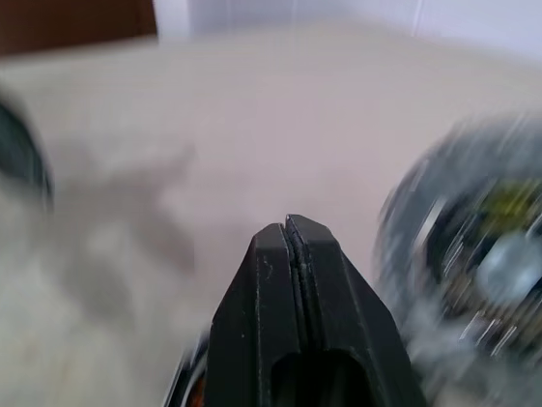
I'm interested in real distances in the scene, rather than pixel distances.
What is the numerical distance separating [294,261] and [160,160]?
0.263m

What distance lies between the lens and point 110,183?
0.944ft

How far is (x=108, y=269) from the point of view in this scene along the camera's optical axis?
211mm

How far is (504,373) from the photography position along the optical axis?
0.117m

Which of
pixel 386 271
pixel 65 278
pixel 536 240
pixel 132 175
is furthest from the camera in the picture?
pixel 132 175

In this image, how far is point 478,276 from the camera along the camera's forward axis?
0.411ft

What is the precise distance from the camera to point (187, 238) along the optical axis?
0.763 feet

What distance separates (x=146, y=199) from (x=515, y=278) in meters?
0.224

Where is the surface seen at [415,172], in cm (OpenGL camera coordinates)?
(5.1, 1.1, -13.7)

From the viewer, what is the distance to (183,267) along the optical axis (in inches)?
8.36

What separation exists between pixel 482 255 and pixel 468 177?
0.026 m

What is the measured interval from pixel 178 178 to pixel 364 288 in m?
0.241

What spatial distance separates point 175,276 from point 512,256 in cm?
15.6

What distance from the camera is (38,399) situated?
15.1 centimetres

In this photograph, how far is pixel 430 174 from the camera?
0.134 m

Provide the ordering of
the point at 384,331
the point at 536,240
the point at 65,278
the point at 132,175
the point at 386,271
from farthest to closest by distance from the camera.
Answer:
the point at 132,175, the point at 65,278, the point at 386,271, the point at 536,240, the point at 384,331

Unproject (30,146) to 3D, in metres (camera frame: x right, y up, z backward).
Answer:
(-0.095, 0.023, -0.143)

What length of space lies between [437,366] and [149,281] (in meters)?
0.145

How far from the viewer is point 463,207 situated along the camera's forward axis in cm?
12.8

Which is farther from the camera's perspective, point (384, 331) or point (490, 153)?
point (490, 153)

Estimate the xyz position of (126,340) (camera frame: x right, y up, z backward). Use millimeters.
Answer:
(-69, -65, -174)

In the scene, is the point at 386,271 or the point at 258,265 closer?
the point at 258,265

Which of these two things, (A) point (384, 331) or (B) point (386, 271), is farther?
(B) point (386, 271)
